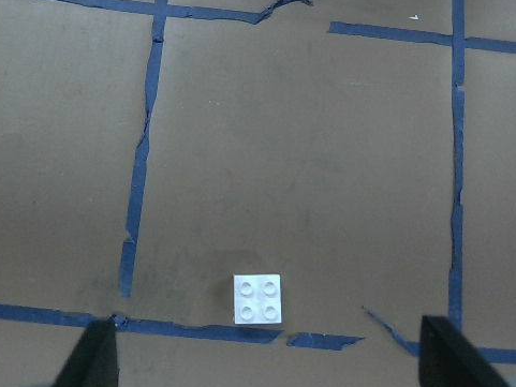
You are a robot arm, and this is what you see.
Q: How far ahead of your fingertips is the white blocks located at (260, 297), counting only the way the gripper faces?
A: About 0.171 meters.
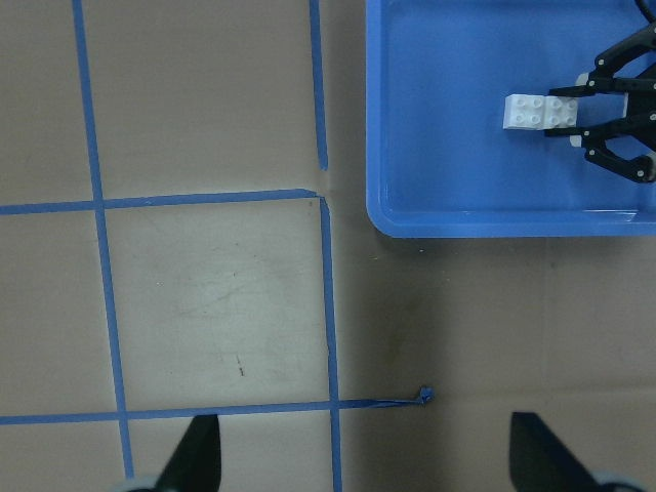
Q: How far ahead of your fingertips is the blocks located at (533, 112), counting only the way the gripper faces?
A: About 0.338 meters.
